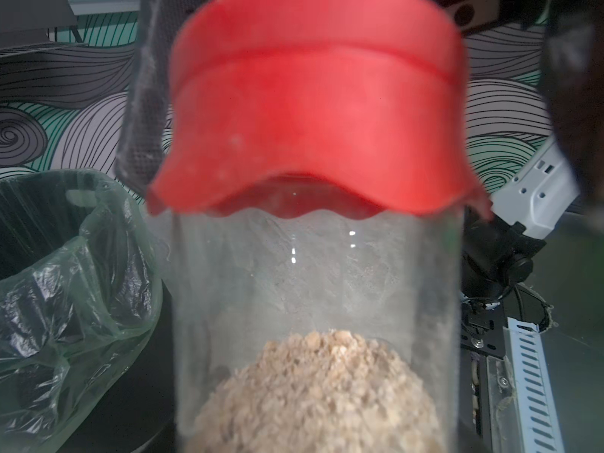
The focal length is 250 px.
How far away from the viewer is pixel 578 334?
34.2cm

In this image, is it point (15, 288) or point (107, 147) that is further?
point (107, 147)

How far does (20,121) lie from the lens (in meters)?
0.481

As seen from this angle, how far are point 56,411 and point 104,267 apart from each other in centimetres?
8.7

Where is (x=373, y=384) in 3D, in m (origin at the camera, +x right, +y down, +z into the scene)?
(0.017, 0.035, 0.059)

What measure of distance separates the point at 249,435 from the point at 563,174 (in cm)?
35.9

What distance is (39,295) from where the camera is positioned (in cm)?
15.7

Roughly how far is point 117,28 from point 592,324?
1.004 m

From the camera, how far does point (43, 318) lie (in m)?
0.154

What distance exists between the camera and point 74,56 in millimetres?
523

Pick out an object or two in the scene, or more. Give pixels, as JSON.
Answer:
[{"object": "clear jar", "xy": [314, 274]}]

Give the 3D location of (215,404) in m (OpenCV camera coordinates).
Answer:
(-0.022, 0.043, 0.066)

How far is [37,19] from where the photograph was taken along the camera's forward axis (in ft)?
1.174

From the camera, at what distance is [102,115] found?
1.912 ft

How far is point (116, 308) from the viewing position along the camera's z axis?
191mm

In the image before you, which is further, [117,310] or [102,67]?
[102,67]

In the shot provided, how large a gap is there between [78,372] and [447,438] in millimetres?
219
